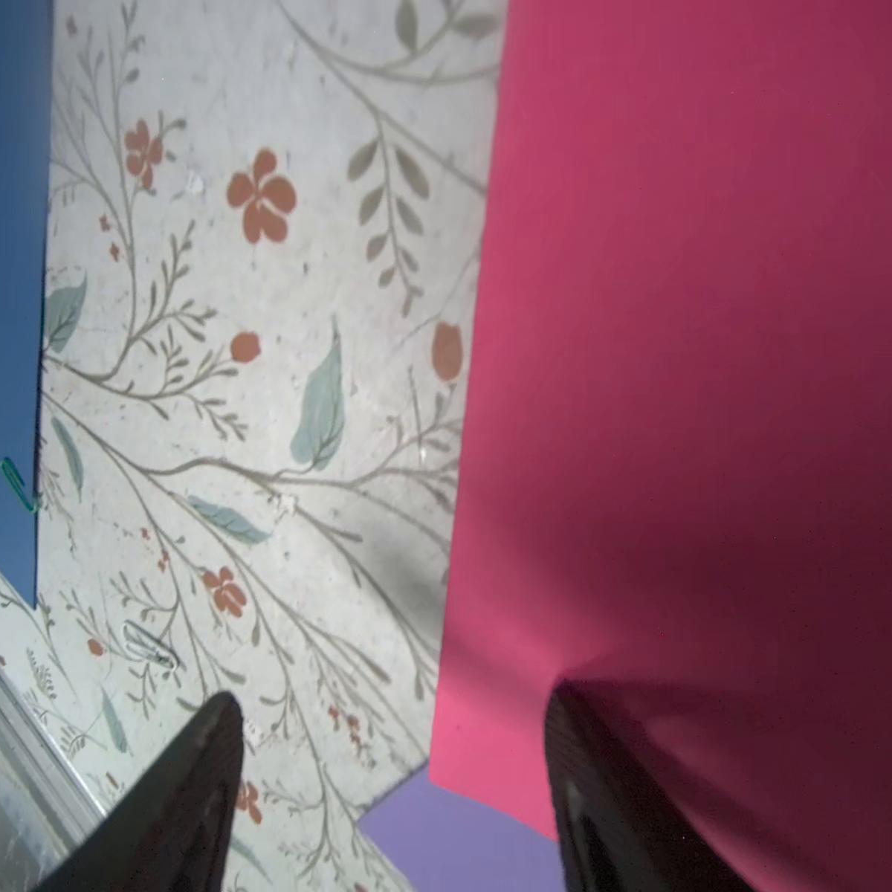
Is the separation between the green paperclip and the tool tip below 0.1 m?
no
